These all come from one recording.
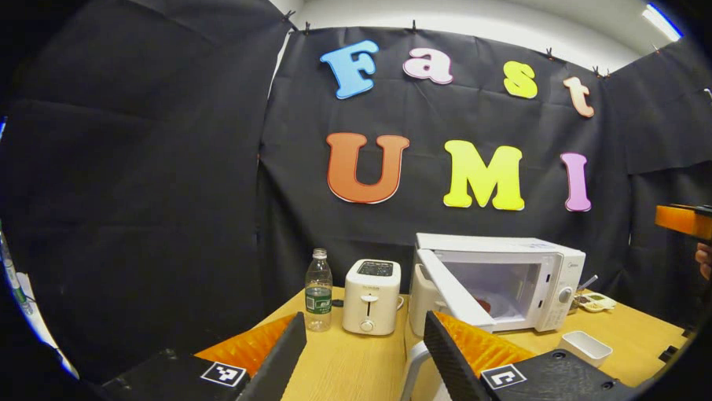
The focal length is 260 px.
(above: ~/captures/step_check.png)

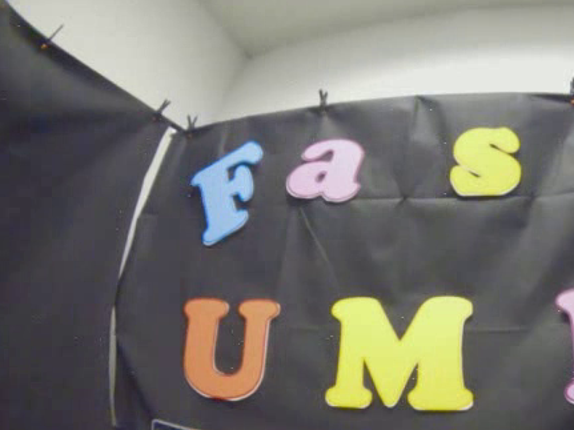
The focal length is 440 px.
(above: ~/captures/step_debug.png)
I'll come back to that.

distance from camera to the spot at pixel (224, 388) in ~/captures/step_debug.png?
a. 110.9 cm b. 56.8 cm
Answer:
a. 110.9 cm
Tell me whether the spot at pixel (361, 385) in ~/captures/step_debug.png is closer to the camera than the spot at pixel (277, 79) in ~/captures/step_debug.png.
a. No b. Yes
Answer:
b. Yes
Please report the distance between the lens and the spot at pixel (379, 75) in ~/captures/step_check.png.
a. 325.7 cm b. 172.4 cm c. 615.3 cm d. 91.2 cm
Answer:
d. 91.2 cm
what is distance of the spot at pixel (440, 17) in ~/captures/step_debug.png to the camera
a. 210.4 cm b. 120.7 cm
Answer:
a. 210.4 cm
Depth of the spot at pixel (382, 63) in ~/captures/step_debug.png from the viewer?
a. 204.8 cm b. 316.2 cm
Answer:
a. 204.8 cm
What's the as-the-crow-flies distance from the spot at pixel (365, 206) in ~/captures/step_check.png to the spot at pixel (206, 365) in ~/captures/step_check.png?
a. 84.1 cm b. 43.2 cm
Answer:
a. 84.1 cm
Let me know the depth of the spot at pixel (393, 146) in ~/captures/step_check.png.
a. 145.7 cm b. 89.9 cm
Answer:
b. 89.9 cm
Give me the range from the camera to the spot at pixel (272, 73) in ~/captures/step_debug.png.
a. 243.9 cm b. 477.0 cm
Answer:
a. 243.9 cm
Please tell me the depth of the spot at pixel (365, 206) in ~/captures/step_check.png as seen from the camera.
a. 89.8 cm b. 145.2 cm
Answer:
a. 89.8 cm
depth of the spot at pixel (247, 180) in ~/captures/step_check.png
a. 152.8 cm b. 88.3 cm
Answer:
b. 88.3 cm
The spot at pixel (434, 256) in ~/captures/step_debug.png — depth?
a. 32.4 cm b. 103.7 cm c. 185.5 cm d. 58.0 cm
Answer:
b. 103.7 cm
